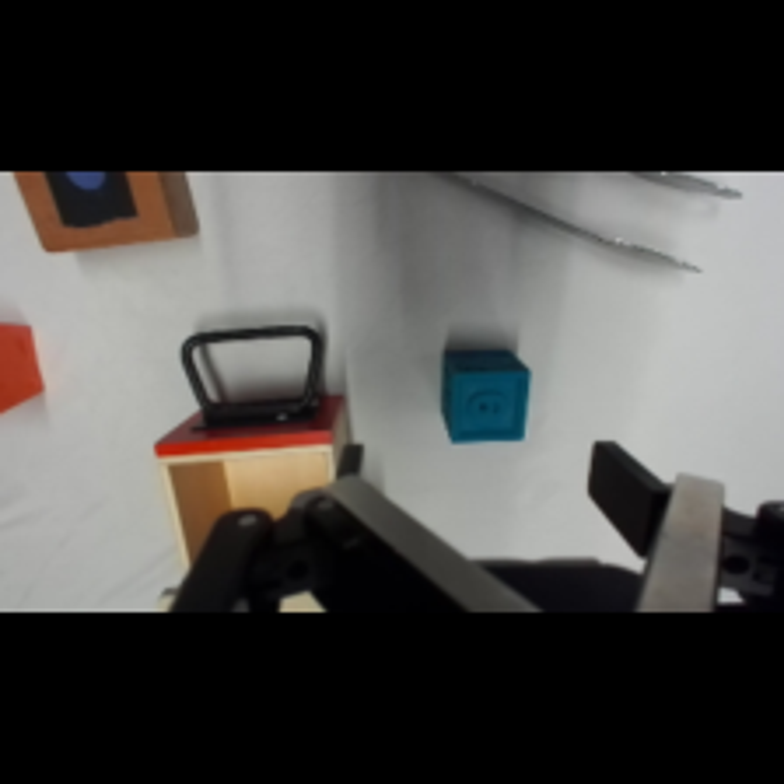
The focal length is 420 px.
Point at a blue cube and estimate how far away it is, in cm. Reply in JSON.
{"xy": [484, 393], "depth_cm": 29.6}
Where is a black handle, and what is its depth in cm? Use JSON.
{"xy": [215, 414], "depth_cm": 30.4}
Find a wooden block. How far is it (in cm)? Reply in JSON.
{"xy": [68, 211], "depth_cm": 26.2}
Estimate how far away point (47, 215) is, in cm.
26.2
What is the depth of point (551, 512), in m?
0.393
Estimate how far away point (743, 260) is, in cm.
31.7
